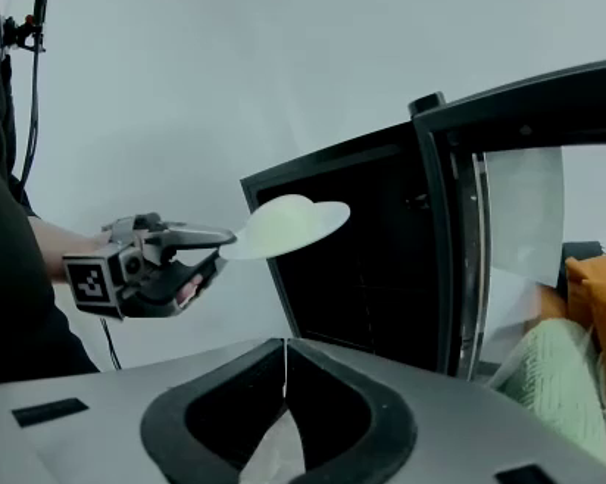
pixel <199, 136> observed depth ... 677 millimeters
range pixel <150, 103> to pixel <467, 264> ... 877 millimeters
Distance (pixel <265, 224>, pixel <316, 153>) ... 139 millimeters
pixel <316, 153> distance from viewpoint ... 302 millimeters
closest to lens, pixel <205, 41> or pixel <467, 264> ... pixel <467, 264>
